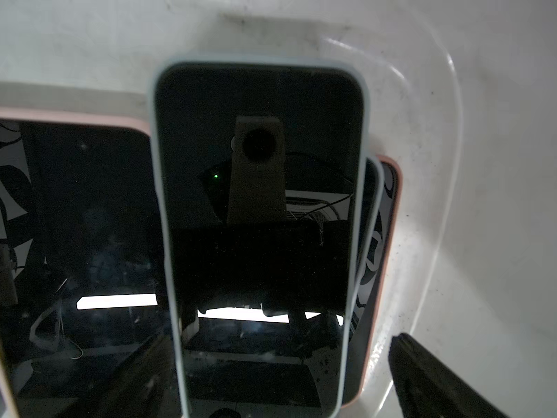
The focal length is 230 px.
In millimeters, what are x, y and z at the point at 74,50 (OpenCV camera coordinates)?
(-71, -52, 85)

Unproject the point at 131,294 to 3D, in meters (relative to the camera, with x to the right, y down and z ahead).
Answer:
(-0.065, 0.035, 0.107)

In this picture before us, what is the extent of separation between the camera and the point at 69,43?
0.084 meters

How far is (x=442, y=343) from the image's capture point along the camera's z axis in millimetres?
127

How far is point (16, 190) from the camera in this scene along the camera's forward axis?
88mm

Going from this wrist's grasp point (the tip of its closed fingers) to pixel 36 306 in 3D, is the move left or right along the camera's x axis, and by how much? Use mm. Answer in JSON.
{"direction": "left", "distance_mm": 103}

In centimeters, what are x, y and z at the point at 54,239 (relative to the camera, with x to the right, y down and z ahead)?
(-8.6, 1.1, 9.4)

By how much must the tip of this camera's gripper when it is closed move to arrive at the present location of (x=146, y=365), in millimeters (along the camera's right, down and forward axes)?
(-48, -4, -17)

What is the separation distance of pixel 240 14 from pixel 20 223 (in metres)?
0.108

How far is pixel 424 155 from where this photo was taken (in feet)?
0.387

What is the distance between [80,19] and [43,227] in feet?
0.230

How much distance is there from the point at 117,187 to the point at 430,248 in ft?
0.510

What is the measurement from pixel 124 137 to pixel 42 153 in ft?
0.087

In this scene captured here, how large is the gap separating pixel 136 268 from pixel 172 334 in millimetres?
32

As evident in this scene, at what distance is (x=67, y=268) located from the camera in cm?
9.8

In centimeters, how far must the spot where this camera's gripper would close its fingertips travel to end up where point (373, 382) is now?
10.2

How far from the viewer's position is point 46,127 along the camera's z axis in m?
0.086

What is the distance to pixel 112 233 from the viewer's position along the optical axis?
3.86 inches

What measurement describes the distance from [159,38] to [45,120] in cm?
4.8

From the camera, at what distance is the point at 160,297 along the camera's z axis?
109 millimetres

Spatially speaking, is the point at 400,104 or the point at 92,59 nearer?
the point at 92,59

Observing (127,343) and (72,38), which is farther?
(127,343)

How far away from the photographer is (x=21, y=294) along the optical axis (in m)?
0.096

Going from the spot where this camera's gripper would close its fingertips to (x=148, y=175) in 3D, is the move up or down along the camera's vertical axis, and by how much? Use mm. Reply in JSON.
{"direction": "up", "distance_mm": 63}

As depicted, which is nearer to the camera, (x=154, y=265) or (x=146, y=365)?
(x=146, y=365)
